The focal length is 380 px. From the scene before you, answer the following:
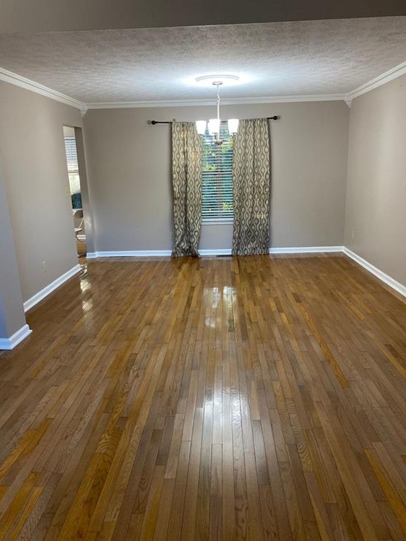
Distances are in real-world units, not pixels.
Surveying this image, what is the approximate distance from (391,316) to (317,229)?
292 cm

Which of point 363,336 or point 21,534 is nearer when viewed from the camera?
point 21,534

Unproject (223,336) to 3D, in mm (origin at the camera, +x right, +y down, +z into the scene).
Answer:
(195, 624, 3567)

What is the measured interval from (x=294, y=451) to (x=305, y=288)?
9.66 feet

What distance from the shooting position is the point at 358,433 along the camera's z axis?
222 centimetres

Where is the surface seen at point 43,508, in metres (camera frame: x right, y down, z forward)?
(-0.77, 1.15, 1.81)

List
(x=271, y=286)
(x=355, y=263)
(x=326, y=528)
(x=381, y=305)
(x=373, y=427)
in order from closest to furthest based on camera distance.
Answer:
1. (x=326, y=528)
2. (x=373, y=427)
3. (x=381, y=305)
4. (x=271, y=286)
5. (x=355, y=263)

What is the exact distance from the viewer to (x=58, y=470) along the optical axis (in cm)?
203

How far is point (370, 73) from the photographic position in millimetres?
4351

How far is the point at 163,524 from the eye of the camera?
1707 mm

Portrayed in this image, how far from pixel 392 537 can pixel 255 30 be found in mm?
3060

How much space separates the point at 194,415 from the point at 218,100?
14.5 ft

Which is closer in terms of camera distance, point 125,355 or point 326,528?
point 326,528

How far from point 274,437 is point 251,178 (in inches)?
190

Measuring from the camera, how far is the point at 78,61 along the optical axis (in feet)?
11.0

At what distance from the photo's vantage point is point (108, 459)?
210 centimetres

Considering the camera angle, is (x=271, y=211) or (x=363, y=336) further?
(x=271, y=211)

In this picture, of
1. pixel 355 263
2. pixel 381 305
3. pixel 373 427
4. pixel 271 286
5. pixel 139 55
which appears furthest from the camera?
pixel 355 263

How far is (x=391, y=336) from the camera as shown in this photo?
11.3ft

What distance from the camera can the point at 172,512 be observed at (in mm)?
1768

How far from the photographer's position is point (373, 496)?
1.80 meters

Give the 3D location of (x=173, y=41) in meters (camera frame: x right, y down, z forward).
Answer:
(-0.23, -1.72, 2.84)

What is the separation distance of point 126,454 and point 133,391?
0.64 meters
